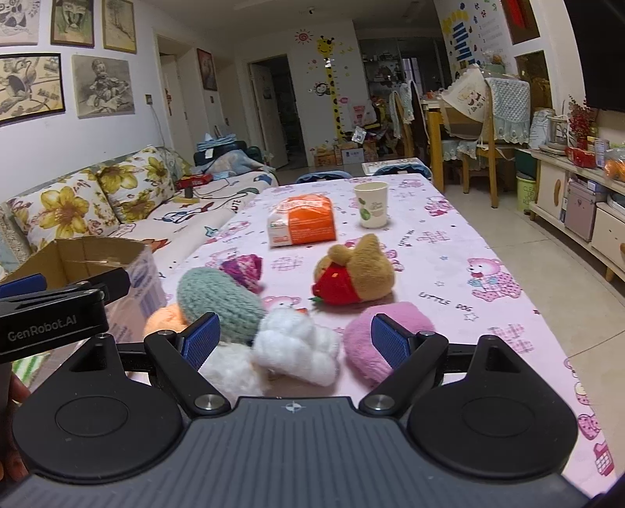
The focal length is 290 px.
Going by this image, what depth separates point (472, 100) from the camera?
4.230 feet

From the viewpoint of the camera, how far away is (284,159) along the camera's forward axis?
4.444m

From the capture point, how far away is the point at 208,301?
0.733 ft

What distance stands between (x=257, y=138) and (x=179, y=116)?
147.0cm

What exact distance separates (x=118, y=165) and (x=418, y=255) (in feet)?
4.508

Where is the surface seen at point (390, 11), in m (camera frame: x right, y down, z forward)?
(1.209, -2.991, 2.647)

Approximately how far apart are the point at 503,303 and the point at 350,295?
0.557 ft

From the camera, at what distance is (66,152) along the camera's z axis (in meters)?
1.053

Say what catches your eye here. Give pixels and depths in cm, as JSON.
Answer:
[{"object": "pink plush", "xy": [359, 338], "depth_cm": 21.1}, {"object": "cardboard box", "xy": [94, 258], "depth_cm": 33.1}, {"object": "pink bear-print tablecloth", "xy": [449, 250], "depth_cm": 37.2}, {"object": "orange plush", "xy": [166, 319], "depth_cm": 24.2}, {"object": "white fluffy toy", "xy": [297, 346], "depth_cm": 18.8}, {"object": "paper cup", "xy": [371, 205], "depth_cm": 47.6}]

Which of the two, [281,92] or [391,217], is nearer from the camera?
[391,217]

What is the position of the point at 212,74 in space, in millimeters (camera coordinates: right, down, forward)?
(-915, -1884, 2696)

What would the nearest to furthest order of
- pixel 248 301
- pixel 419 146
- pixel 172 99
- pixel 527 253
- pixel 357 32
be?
pixel 248 301, pixel 527 253, pixel 419 146, pixel 172 99, pixel 357 32

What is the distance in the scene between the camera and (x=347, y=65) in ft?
10.549

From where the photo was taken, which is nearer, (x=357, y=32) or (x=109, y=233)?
(x=109, y=233)

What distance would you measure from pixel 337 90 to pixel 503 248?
3115 millimetres

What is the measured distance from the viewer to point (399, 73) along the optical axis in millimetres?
3663

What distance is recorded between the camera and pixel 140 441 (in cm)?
3.8

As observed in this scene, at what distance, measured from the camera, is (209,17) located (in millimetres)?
2216
